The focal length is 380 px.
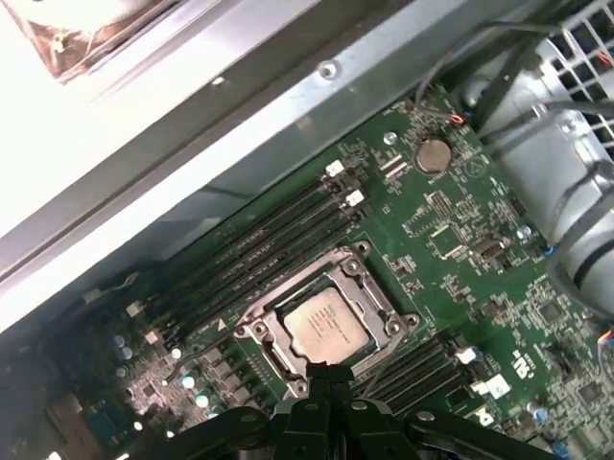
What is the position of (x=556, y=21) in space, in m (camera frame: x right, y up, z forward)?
(0.142, 0.121, 0.213)

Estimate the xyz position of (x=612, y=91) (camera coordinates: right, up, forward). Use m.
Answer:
(0.169, 0.079, 0.208)

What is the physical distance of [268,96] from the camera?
0.294 ft

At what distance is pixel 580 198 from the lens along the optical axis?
0.25 meters

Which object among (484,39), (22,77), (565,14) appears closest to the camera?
(565,14)

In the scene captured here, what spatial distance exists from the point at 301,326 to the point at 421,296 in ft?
0.26

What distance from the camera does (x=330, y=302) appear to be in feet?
0.77

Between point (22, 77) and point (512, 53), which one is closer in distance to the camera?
point (512, 53)

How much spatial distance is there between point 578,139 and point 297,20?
0.24m

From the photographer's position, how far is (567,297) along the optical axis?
238mm

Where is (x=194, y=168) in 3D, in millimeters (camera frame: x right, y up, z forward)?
(-27, 16, 91)

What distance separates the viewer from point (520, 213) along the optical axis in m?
0.23

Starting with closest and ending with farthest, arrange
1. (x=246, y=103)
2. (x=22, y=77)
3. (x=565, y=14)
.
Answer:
(x=246, y=103)
(x=565, y=14)
(x=22, y=77)

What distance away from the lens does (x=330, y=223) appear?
239 millimetres

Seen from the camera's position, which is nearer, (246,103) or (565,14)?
(246,103)

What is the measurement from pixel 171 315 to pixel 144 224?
0.17m

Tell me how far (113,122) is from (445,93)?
0.737 ft

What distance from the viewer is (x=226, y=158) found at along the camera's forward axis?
91 millimetres

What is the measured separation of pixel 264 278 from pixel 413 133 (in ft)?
0.43

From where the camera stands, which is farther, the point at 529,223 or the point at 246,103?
the point at 529,223

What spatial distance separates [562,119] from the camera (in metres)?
0.24

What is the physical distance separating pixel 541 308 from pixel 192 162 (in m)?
0.24

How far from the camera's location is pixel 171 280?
0.25 m
